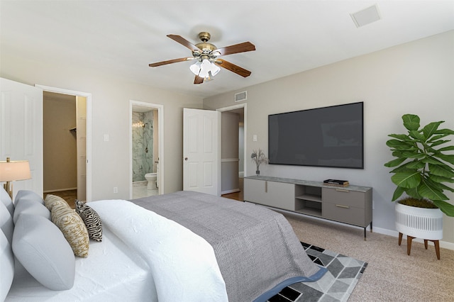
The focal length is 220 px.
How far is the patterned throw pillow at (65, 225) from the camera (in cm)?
121.9
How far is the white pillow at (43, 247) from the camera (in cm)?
92.2
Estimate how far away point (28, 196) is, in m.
1.595
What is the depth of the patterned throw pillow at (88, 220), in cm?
144.1
